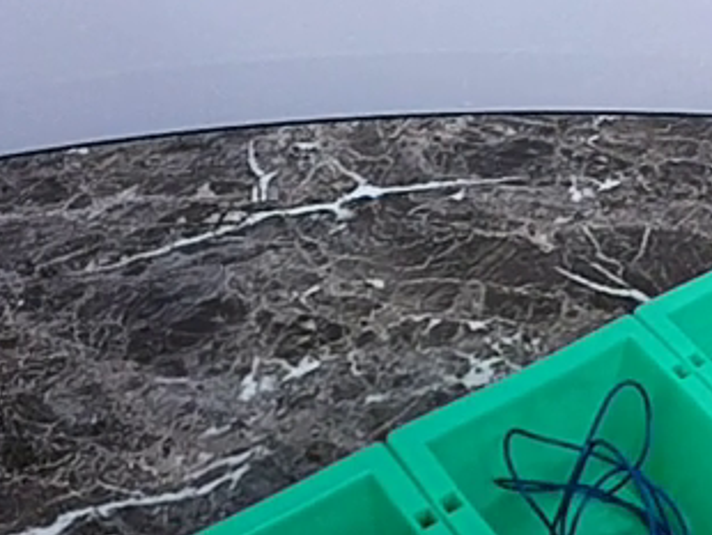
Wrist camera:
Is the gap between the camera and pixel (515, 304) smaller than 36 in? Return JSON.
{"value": true}
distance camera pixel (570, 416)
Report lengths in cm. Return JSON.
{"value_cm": 30.8}
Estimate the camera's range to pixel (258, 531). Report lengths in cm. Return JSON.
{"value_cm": 24.4}
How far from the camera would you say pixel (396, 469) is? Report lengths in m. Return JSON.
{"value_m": 0.259}
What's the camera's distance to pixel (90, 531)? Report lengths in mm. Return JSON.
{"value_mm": 330}
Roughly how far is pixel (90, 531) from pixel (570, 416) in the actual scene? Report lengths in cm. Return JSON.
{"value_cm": 21.8}
